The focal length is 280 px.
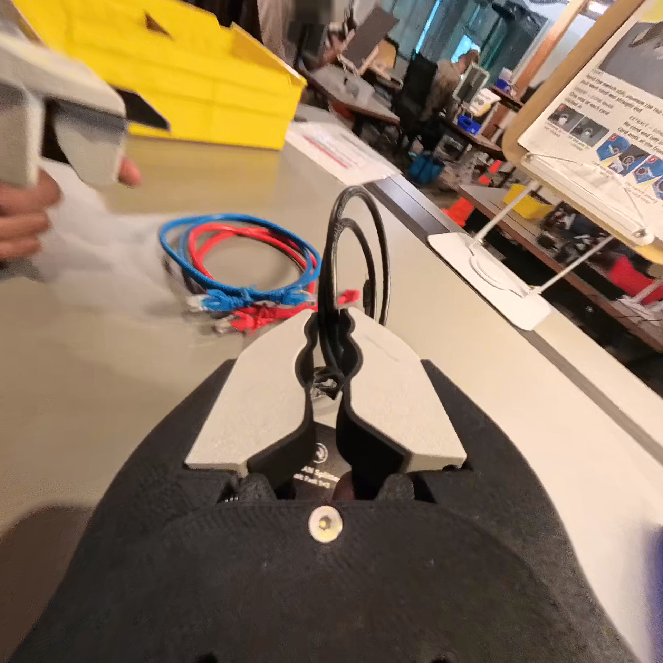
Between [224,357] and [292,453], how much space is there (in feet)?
0.536

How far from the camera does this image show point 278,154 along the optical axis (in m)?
0.483

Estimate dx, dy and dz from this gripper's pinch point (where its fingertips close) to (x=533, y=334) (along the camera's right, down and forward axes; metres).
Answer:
(0.314, 0.013, 0.286)

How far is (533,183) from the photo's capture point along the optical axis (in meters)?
0.473

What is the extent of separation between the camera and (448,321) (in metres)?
0.364

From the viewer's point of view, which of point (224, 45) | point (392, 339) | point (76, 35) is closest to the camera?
point (392, 339)

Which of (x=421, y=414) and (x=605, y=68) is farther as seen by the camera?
(x=605, y=68)

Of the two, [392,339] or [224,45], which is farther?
[224,45]

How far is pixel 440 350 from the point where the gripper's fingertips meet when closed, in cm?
22.1

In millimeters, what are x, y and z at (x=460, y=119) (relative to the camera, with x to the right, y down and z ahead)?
(1667, -2735, 3586)

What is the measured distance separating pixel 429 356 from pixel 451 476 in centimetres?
26.0

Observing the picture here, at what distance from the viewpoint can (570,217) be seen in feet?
5.537

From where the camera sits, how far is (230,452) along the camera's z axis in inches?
2.59

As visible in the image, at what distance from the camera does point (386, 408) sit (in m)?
0.077

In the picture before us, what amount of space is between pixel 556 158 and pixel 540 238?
123.9 centimetres

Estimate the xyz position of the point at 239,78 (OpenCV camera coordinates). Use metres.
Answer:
(-0.120, -0.331, 0.364)

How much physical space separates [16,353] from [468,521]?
0.245 m

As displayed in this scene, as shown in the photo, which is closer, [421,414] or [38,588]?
[421,414]

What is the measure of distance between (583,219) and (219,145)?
2.070 metres

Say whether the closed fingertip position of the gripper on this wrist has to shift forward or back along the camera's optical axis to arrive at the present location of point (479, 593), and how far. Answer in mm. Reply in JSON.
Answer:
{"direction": "back", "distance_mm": 102}

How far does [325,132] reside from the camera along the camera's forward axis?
0.653m

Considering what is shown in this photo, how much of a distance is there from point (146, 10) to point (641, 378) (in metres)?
1.994

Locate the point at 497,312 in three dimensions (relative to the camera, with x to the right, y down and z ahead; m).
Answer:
(0.257, -0.029, 0.431)

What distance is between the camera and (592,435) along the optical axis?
32.8 centimetres

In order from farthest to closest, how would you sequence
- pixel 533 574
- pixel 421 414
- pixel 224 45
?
pixel 224 45
pixel 421 414
pixel 533 574

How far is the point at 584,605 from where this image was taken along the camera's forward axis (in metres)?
0.044

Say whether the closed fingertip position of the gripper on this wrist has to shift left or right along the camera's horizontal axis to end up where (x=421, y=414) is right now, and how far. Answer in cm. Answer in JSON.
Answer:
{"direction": "right", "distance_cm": 2.5}
